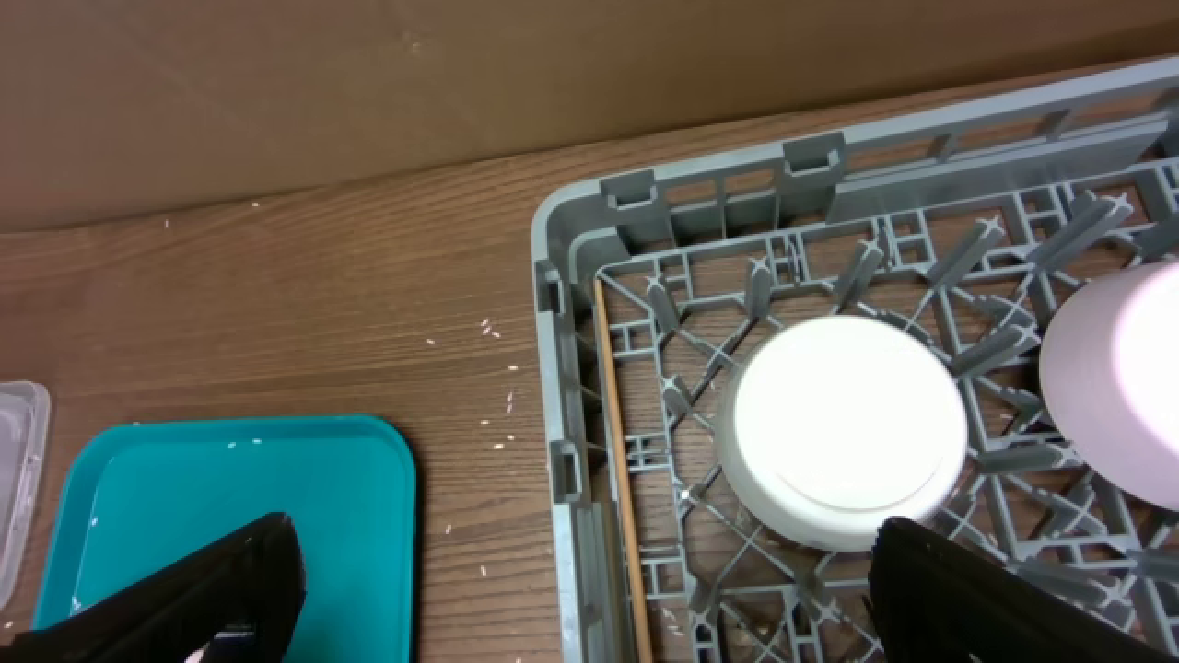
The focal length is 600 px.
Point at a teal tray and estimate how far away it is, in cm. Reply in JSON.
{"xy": [170, 481], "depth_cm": 45.5}
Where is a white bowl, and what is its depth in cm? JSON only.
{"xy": [840, 415], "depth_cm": 26.3}
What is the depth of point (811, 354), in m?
0.27
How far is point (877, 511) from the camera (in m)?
0.25
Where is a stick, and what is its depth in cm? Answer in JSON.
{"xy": [599, 295], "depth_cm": 39.0}
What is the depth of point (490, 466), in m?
0.40
